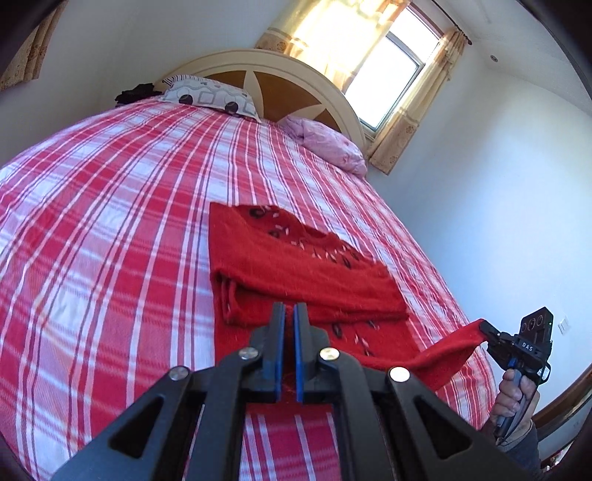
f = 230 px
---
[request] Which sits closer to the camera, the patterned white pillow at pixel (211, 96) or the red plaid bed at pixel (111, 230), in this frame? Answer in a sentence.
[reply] The red plaid bed is closer to the camera.
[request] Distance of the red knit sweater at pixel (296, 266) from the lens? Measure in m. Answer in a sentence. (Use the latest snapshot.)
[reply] It's 0.341 m away.
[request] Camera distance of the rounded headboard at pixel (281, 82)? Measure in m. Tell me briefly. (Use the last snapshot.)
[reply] Roughly 1.225 m from the viewpoint.
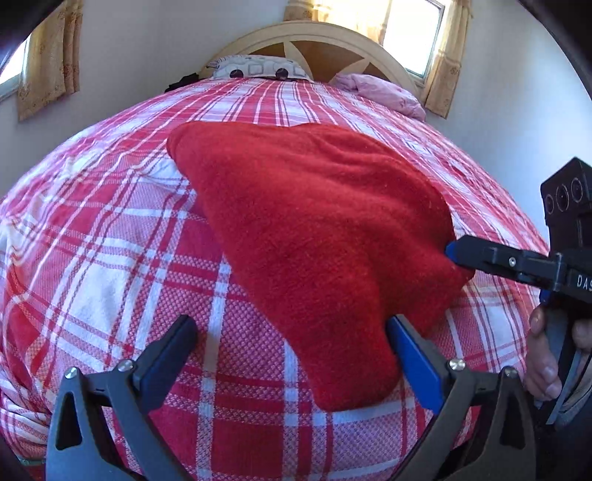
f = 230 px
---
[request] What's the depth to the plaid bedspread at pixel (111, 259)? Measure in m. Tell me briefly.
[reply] Maybe 0.115 m.
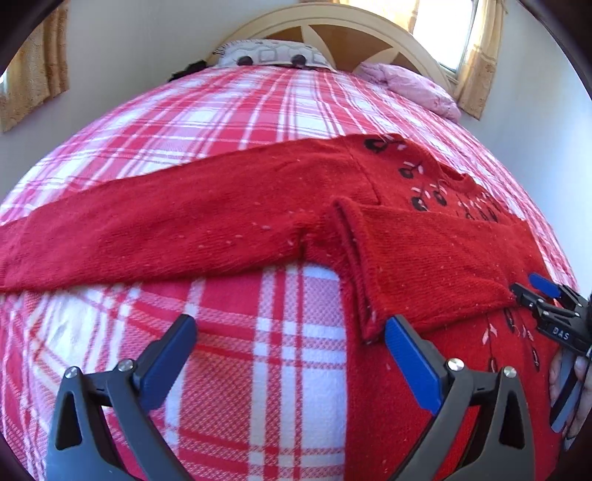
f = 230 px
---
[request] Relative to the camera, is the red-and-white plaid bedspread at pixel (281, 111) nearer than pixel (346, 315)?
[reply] nope
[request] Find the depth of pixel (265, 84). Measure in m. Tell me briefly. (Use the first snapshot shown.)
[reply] Estimated at 1.225 m.
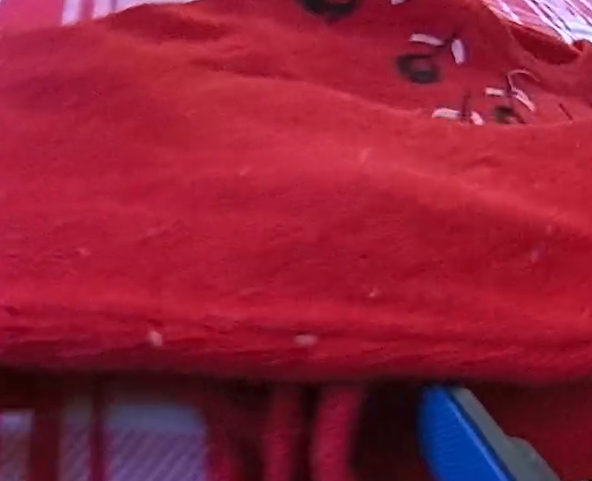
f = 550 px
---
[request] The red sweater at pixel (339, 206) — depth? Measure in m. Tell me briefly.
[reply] 0.122 m or so.
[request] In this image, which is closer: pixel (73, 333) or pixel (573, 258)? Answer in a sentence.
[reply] That's pixel (73, 333).
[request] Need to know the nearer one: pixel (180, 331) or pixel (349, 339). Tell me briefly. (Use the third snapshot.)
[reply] Pixel (180, 331), I think.
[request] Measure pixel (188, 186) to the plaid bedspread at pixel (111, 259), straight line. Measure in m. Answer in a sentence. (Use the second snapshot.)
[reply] It's about 0.089 m.
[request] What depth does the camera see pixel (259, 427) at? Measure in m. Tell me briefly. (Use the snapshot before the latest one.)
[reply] Looks like 0.077 m.
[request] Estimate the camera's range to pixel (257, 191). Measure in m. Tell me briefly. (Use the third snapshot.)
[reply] 0.165 m, roughly.
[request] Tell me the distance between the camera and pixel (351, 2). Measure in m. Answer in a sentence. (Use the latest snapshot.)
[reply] The depth is 0.227 m.
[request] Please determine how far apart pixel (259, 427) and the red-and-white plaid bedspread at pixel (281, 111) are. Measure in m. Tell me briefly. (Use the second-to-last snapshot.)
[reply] About 0.365 m apart.
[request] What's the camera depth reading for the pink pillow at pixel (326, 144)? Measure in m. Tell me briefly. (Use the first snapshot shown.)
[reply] Somewhere near 1.180 m.
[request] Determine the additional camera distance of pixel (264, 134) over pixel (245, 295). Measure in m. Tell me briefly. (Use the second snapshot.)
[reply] 0.046 m farther.
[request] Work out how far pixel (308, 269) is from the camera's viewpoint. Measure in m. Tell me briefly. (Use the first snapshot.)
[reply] Maybe 0.350 m.
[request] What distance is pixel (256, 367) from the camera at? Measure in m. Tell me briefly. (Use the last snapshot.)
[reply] Approximately 0.098 m.
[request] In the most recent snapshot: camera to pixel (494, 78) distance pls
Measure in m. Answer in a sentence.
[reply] That's 0.234 m.
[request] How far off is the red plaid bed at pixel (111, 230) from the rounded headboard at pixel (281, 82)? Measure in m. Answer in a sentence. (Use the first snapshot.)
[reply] It's about 1.513 m.
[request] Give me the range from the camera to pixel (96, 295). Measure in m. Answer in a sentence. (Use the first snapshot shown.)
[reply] The depth is 0.165 m.
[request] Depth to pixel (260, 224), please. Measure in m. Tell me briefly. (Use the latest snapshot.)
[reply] Roughly 0.115 m.
